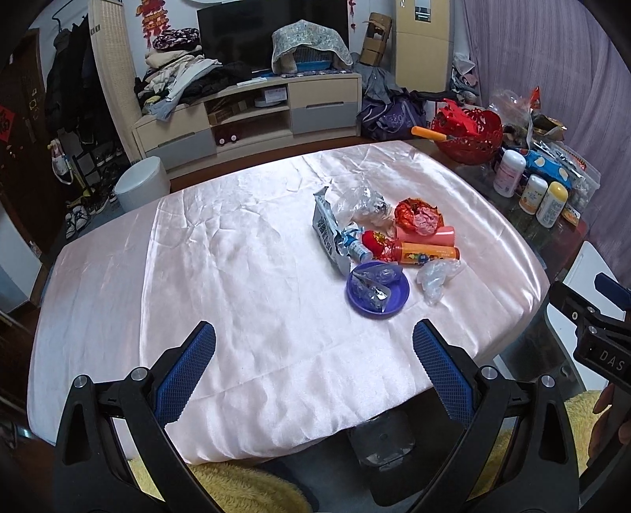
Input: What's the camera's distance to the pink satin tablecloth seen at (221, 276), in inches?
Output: Approximately 13 in.
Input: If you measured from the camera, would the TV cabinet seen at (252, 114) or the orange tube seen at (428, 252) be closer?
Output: The orange tube is closer to the camera.
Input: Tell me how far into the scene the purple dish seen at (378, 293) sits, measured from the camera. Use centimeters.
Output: That's 26 cm.
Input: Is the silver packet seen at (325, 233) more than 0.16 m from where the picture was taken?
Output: Yes.
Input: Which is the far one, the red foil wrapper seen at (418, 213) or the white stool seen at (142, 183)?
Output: The white stool, it's more distant.
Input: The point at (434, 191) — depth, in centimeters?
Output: The depth is 43 cm.
